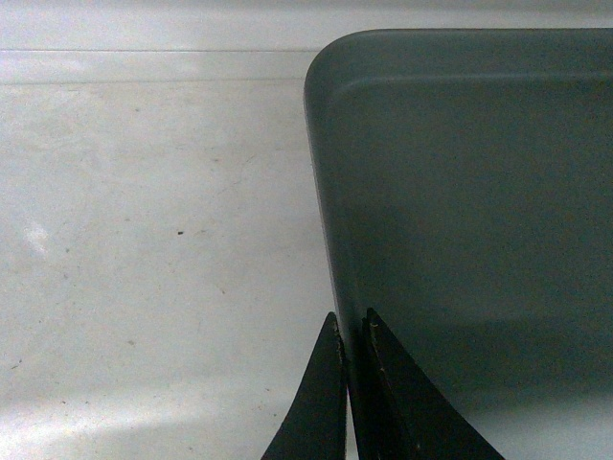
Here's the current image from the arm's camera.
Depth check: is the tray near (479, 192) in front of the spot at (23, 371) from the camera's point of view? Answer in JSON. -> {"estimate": true}
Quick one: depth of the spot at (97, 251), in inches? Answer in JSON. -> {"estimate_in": 7.2}
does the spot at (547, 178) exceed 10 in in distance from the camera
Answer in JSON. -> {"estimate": false}
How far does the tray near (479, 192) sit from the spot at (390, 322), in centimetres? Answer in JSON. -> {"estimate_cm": 5.7}
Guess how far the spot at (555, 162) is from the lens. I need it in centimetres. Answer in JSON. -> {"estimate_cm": 14.0}
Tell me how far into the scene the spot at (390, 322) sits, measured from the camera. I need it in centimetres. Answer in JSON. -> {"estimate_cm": 10.3}
